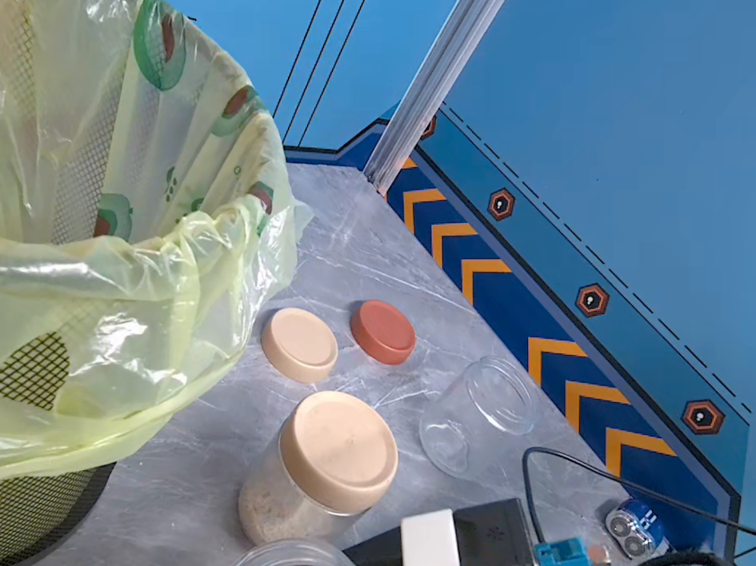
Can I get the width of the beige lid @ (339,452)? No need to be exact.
approximately 8 centimeters

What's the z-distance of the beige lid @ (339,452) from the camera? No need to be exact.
approximately 36 centimeters

